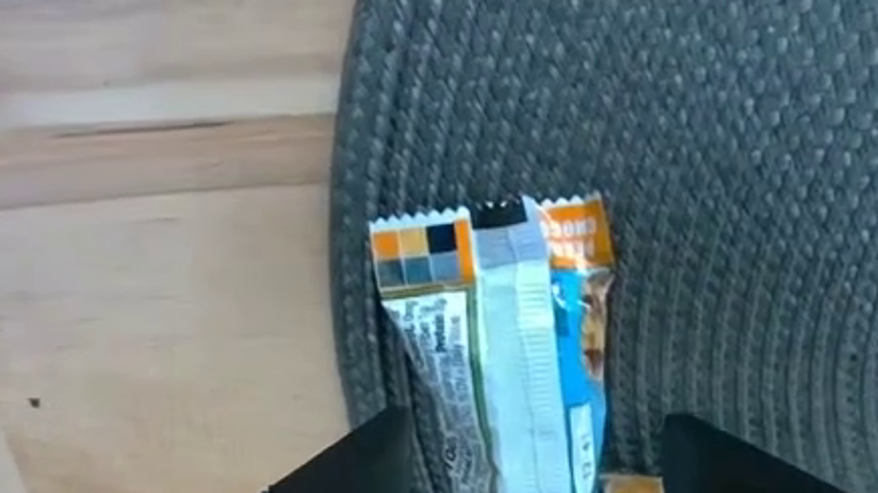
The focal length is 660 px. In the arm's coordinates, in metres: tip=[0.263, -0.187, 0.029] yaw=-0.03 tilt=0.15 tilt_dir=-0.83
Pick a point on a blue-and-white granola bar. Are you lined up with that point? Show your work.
Blue-and-white granola bar: pixel (533, 447)
Spot straight below the gripper: (539, 413)
Gap right in the picture ≈ -0.001 m
Gap up in the picture ≈ -0.008 m
Picture right, in the arm's axes = (cos(yaw), sin(yaw)) = (cos(-0.03), sin(-0.03)) = (1.000, -0.030)
Picture up, in the arm's axes = (-sin(yaw), cos(yaw)) = (0.030, 1.000)
Move = gap right × picture right + gap up × picture up = -0.001 × (1.000, -0.030) + (-0.008) × (0.030, 1.000) = (-0.001, -0.008) m
New position = tip + move = (0.263, -0.187) + (-0.001, -0.008) = (0.262, -0.195) m
Distance to move = √((-0.001)² + (-0.008)²) = 0.008 m
Lined up (within 0.02 m)? 0.008 < 0.02, so yes
